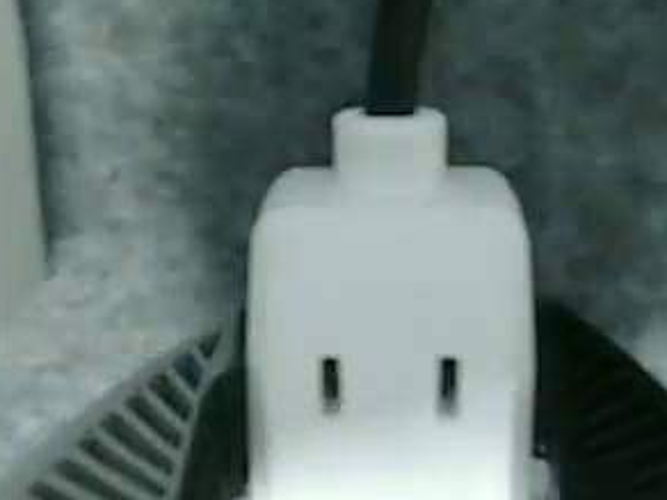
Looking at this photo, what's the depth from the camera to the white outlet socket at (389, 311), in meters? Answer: Maybe 0.103 m.
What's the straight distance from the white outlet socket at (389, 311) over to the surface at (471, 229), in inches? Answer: Around 0.5 in, point to point.
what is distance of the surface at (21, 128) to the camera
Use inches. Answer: 4.8 in or so.
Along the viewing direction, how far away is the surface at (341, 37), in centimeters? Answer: The surface at (341, 37) sits about 11.7 cm away.
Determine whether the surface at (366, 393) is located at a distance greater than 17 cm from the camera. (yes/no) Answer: no
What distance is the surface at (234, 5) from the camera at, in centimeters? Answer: 11.5 cm.
